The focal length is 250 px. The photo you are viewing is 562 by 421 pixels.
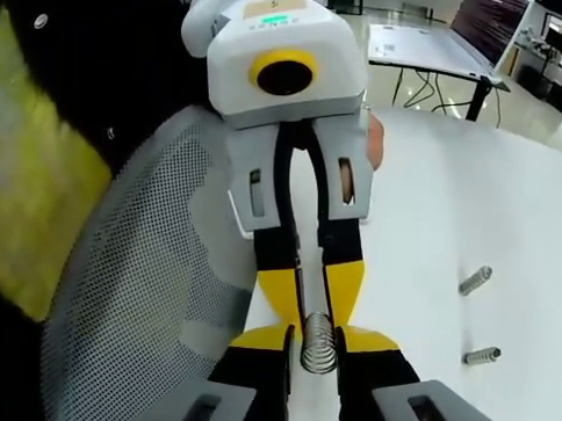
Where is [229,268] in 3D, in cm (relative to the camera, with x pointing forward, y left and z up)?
(28.4, 6.2, -6.8)

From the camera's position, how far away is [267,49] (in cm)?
7.7

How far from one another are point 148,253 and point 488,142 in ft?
2.043

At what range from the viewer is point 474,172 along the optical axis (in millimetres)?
332

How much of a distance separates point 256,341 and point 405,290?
0.215 m

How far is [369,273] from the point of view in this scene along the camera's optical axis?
262 millimetres

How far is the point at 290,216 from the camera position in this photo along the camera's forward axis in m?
0.137

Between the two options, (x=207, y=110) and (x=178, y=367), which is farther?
(x=207, y=110)

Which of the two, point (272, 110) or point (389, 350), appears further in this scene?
point (272, 110)

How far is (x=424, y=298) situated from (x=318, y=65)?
0.259 m

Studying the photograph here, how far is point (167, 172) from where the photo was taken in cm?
22.6

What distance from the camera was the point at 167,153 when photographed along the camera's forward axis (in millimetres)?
225

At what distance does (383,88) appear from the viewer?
1.942 meters

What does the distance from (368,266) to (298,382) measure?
152mm

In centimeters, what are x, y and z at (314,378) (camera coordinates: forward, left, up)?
(20.1, -2.8, -16.7)

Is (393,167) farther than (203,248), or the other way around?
(393,167)

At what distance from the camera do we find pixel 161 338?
196mm

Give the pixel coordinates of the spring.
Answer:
[317,342]
